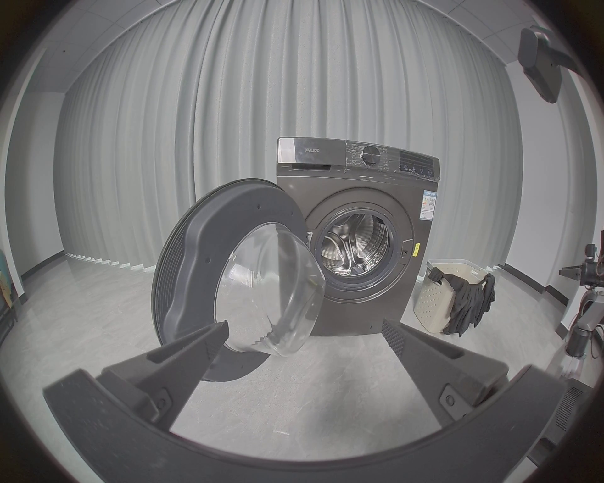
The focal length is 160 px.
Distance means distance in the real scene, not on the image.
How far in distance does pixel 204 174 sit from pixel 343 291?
1082 millimetres

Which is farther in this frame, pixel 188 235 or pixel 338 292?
pixel 338 292

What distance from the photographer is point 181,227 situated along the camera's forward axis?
0.620 ft

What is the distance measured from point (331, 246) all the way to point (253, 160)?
0.711 m

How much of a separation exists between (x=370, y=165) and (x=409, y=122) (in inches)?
36.85

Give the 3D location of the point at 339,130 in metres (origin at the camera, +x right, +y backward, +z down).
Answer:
(0.239, -0.893, -0.692)

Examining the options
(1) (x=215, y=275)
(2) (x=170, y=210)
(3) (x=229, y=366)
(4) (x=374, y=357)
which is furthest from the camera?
(2) (x=170, y=210)

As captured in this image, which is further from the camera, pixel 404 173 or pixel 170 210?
pixel 170 210

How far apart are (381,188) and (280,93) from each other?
2.883 feet

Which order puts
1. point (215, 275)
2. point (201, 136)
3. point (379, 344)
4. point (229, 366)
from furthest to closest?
point (201, 136) → point (379, 344) → point (229, 366) → point (215, 275)

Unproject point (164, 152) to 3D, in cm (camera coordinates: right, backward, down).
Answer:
(-99.1, -87.0, -63.8)

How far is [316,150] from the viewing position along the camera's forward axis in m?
0.463

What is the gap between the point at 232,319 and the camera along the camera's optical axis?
0.793ft

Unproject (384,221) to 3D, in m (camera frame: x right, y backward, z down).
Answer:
(0.291, -0.537, -0.070)

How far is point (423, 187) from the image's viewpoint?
19.17 inches

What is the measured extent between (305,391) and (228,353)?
1.450ft

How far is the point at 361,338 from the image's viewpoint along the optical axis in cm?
72.0

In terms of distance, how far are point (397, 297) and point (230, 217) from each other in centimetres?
72.3

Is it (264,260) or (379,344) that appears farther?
(379,344)

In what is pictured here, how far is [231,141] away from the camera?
90.4 cm

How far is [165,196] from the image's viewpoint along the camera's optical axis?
987 mm

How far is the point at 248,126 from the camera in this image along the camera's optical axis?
2.785 ft

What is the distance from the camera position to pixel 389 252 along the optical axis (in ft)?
1.972
